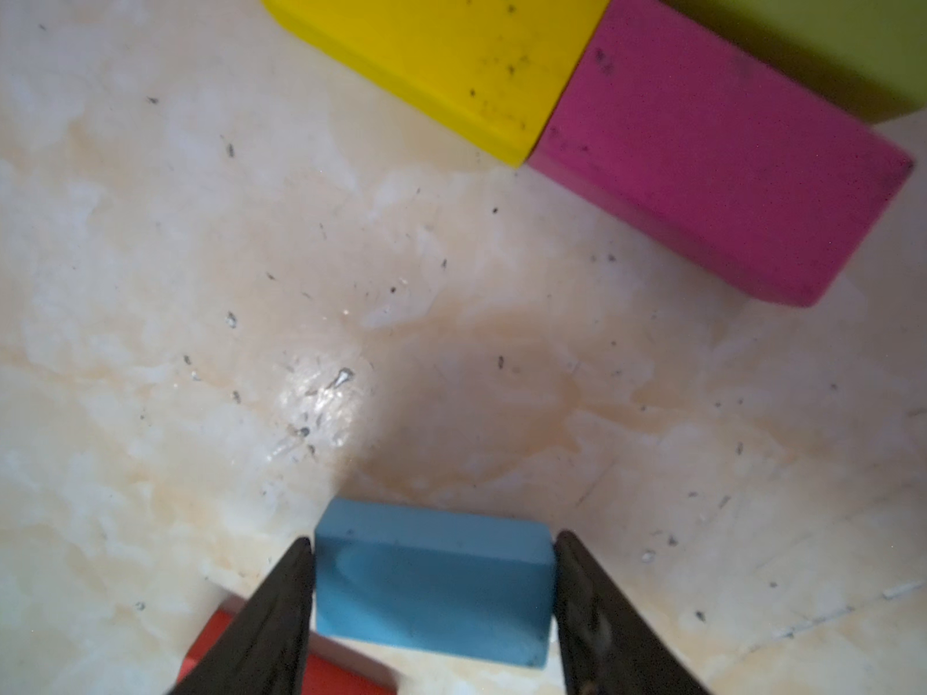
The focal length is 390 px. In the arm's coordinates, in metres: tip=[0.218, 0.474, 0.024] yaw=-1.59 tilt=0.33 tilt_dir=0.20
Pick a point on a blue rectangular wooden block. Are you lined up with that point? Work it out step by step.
Blue rectangular wooden block: pixel (432, 589)
Going straight down, the gripper lands at: (424, 563)
Offset right in the image ≈ 0.002 m
Offset up in the image ≈ -0.003 m
Image right, in the arm's axes = (cos(yaw), sin(yaw)) = (cos(-1.59), sin(-1.59)) = (-0.019, -1.000)
Image up, in the arm's axes = (-sin(yaw), cos(yaw)) = (1.000, -0.019)
Move = offset right * image right + offset up * image up = 0.002 * (-0.019, -1.000) + (-0.003) * (1.000, -0.019) = (-0.003, -0.002) m
New position = tip + move = (0.218, 0.474) + (-0.003, -0.002) = (0.215, 0.472) m
Length of the move = sqrt((-0.003)^2 + (-0.002)^2) = 0.004 m
Lined up (within 0.02 m)? 0.004 < 0.02, so yes
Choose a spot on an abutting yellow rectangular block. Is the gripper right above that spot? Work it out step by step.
Abutting yellow rectangular block: pixel (441, 55)
Going straight down, the gripper lands at: (424, 563)
Offset right in the image ≈ 0.003 m
Offset up in the image ≈ 0.102 m
Image right, in the arm's axes = (cos(yaw), sin(yaw)) = (cos(-1.59), sin(-1.59)) = (-0.019, -1.000)
Image up, in the arm's axes = (-sin(yaw), cos(yaw)) = (1.000, -0.019)
Move = offset right * image right + offset up * image up = 0.003 * (-0.019, -1.000) + 0.102 * (1.000, -0.019) = (0.102, -0.005) m
New position = tip + move = (0.218, 0.474) + (0.102, -0.005) = (0.320, 0.469) m
Length of the move = sqrt(0.102^2 + (-0.005)^2) = 0.102 m
Lined up (within 0.02 m)? 0.102 >= 0.02, so no
